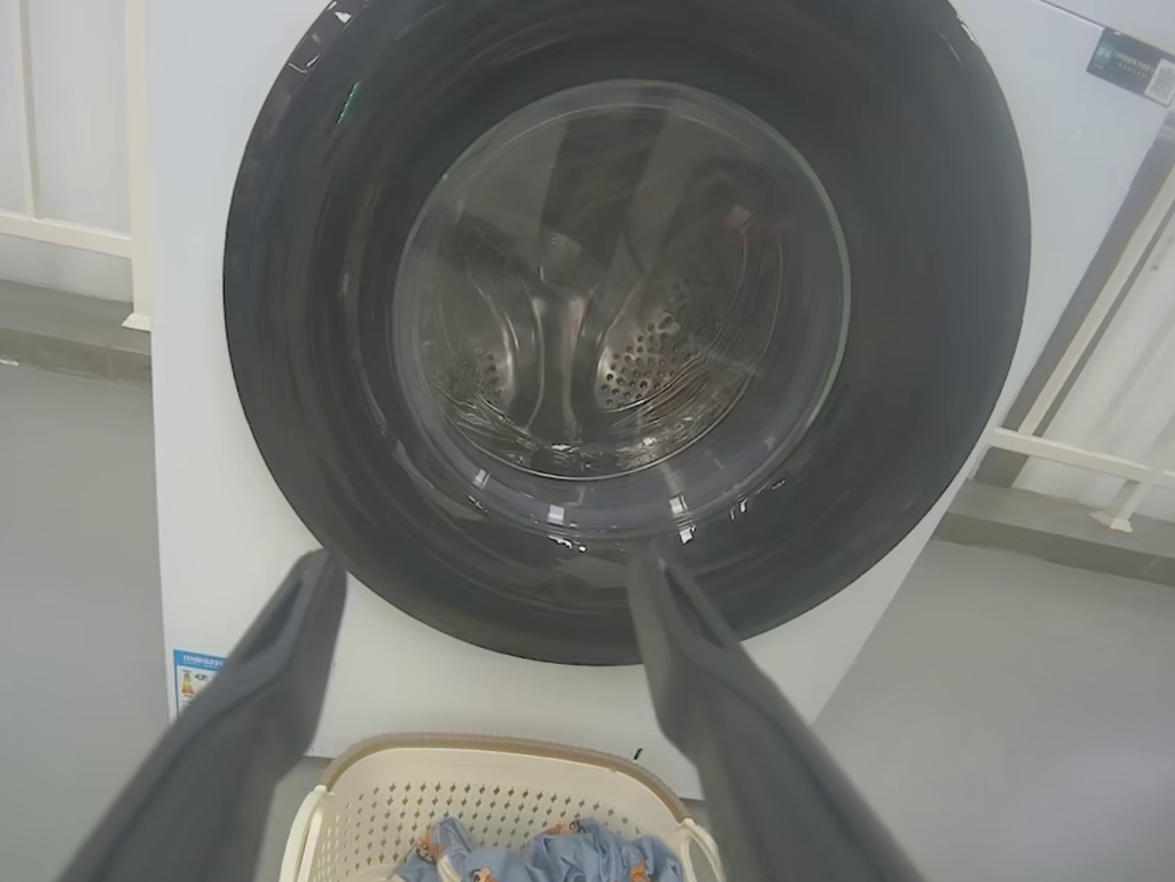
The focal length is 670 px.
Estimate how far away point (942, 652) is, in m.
1.059
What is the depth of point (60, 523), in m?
0.867
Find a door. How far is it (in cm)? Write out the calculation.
Pixel: (291, 313)
Opposite edges: (225, 321), (1021, 321)
Apparent span = 1021 - 225 = 796 px
Actual span ≈ 47.5 cm
Distance = focal length · actual span / apparent span = 670 · 47.5 / 796 = 40.0 cm
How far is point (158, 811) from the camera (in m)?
0.065
